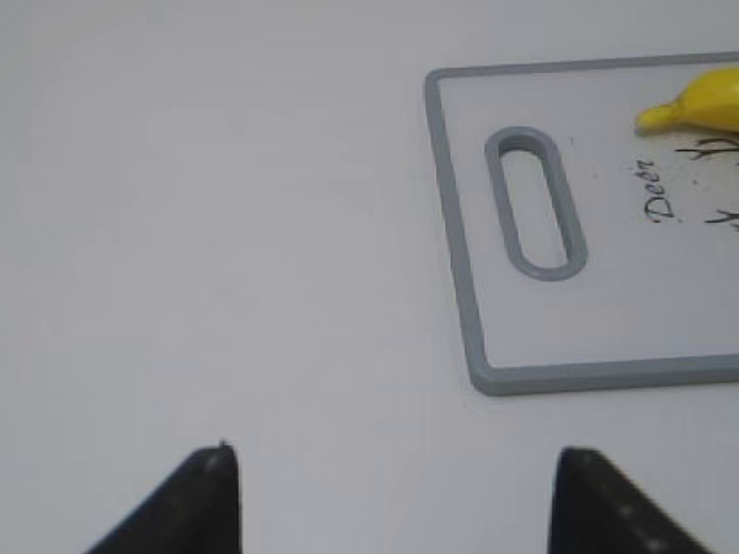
Taking depth into account, the spot at (675, 255) and the board at (659, 337) are 52 mm apart.
Judging by eye, the board at (659, 337) is 402 mm from the camera.
The spot at (100, 476) has a depth from the camera of 367 mm.
Between the spot at (426, 47) and the spot at (675, 255), the object deeper in the scene is the spot at (426, 47).
